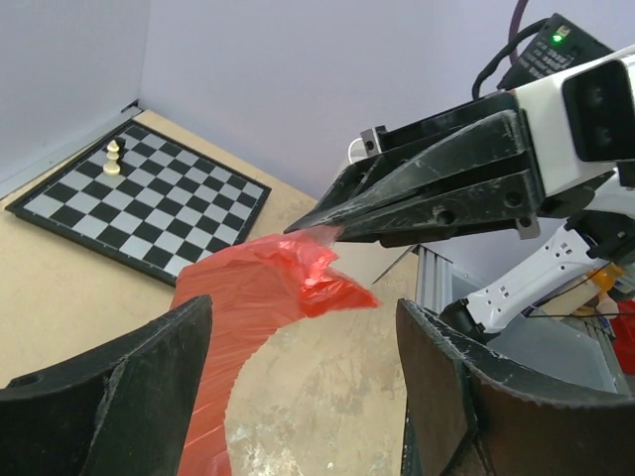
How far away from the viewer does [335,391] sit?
1.973ft

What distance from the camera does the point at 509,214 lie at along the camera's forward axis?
192 millimetres

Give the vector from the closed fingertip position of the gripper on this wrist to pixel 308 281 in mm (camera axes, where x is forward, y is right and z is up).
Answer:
(26, 1, 6)

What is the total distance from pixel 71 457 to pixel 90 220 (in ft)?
2.01

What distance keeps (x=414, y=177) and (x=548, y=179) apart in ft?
0.22

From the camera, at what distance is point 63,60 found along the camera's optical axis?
610 millimetres

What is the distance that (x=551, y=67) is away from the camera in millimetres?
248

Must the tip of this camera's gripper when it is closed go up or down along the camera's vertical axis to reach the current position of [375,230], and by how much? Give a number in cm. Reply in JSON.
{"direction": "up", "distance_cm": 3.0}

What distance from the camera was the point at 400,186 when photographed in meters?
0.20

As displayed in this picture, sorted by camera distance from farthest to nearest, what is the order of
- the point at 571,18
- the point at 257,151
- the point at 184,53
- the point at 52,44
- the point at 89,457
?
1. the point at 257,151
2. the point at 184,53
3. the point at 571,18
4. the point at 52,44
5. the point at 89,457

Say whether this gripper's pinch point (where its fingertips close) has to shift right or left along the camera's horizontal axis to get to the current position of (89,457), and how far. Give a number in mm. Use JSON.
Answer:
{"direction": "left", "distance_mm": 34}

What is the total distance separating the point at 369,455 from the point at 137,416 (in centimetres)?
55.3

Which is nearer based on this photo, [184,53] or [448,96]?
[448,96]

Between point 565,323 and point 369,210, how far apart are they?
1026 mm

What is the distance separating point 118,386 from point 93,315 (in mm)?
520

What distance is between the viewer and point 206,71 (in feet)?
2.64

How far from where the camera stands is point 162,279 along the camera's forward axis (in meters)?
0.58

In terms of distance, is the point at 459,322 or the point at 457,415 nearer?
the point at 457,415

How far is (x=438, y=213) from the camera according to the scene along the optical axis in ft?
0.66

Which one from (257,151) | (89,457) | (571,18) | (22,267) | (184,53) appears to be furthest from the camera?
(257,151)

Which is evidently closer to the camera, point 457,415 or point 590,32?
point 457,415

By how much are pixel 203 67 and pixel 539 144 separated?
0.77m

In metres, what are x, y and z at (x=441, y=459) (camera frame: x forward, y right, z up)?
(0.090, 0.028, -0.051)

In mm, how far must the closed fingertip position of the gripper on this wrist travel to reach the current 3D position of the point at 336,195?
98

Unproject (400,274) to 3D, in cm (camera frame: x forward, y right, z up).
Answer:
(85.4, 16.9, -7.3)

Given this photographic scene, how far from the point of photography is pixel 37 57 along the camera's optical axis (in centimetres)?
56.0

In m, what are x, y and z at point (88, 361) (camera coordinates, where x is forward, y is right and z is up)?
(0.082, -0.050, -0.026)
